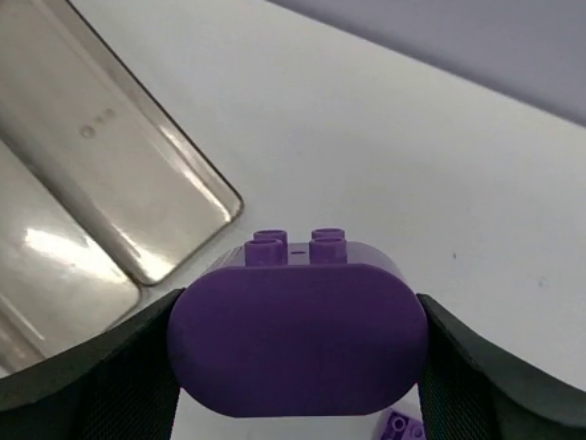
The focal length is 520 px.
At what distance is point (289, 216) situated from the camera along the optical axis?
0.377m

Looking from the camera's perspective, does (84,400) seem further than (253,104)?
No

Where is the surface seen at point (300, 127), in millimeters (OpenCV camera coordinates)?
(6, -68, 387)

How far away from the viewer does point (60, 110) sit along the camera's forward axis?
0.358 m

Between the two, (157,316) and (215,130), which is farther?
(215,130)

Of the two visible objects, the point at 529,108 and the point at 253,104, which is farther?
the point at 529,108

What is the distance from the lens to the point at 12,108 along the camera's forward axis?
352mm

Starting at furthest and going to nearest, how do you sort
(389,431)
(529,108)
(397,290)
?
(529,108) → (389,431) → (397,290)

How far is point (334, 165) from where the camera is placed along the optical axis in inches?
15.27

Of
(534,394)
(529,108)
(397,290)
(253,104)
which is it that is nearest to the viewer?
(534,394)

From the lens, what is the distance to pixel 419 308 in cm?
11.7

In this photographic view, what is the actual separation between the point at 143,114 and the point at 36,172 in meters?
0.080

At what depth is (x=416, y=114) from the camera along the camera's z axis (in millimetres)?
402

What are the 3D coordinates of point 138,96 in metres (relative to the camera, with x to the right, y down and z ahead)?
(-0.106, -0.086, 0.368)

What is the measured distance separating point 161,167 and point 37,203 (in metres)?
0.082

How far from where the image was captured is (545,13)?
1.040ft

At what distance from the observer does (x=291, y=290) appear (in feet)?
0.383

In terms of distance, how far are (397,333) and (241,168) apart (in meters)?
0.273

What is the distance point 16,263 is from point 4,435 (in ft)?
1.018

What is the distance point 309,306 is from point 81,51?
31.9 cm

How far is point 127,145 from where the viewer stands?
363 mm

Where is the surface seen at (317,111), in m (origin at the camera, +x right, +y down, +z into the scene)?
(0.019, -0.080, 0.390)
